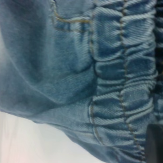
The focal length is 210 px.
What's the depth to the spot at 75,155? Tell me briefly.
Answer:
0.269 metres or so.
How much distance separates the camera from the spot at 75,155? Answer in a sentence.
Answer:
It's about 0.268 metres away.
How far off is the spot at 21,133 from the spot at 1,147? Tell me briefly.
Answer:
0.094 metres or so.
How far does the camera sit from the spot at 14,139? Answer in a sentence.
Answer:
The spot at 14,139 sits about 0.398 metres away.
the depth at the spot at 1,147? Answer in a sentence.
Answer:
Its depth is about 0.439 metres.
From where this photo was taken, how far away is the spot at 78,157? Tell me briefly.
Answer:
0.263 metres from the camera.
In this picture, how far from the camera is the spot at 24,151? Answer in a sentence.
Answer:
It's 0.371 metres away.
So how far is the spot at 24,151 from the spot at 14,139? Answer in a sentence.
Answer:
My estimate is 0.041 metres.
